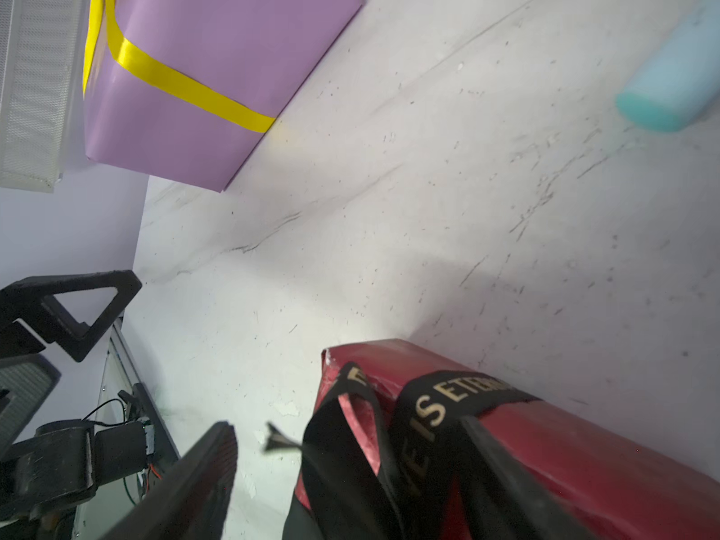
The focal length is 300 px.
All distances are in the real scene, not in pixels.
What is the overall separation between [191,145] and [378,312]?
0.233 meters

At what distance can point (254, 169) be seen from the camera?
0.317 meters

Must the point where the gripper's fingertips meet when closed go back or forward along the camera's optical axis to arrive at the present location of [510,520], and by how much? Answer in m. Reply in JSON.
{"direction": "back", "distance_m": 0.027}

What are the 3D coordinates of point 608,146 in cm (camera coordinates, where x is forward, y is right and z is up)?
(14.2, 11.1, 5.2)

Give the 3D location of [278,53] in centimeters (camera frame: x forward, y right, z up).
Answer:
(23.8, -6.6, 16.3)

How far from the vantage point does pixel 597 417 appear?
0.139m

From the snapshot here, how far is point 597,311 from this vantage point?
14.1 centimetres

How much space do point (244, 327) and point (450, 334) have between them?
21.6 centimetres

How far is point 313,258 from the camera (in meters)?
0.252

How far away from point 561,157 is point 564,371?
0.095 metres

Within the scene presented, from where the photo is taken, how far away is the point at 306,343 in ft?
0.821

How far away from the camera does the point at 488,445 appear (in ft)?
0.271

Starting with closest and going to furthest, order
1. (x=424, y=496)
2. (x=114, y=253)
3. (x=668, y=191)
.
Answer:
(x=424, y=496)
(x=668, y=191)
(x=114, y=253)

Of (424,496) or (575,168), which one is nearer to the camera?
(424,496)

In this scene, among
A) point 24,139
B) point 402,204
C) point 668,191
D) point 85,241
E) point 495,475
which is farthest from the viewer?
point 85,241

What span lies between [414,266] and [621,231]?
9.9 cm

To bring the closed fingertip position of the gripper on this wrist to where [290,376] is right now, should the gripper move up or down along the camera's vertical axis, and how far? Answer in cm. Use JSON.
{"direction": "down", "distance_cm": 3.7}

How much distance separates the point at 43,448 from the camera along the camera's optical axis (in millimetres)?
322

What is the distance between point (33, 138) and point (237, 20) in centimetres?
36.8

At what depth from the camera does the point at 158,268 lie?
1.545 feet

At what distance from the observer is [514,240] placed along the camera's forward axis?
0.163 metres

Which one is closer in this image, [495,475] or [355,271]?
[495,475]

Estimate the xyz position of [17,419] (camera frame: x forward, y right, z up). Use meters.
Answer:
(0.121, -0.147, -0.060)

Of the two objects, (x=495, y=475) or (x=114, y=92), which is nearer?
(x=495, y=475)

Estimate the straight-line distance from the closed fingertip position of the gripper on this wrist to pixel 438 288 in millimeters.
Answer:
110

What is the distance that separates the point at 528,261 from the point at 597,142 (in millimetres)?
57

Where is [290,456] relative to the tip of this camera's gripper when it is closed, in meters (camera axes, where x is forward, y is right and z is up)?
(0.157, -0.054, -0.097)
